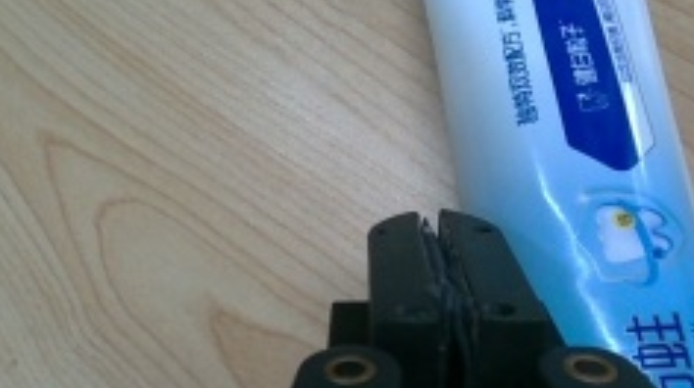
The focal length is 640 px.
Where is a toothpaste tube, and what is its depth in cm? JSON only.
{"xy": [569, 151], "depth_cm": 11.0}
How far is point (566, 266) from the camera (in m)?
0.092
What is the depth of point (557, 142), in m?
0.111
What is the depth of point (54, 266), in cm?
15.2
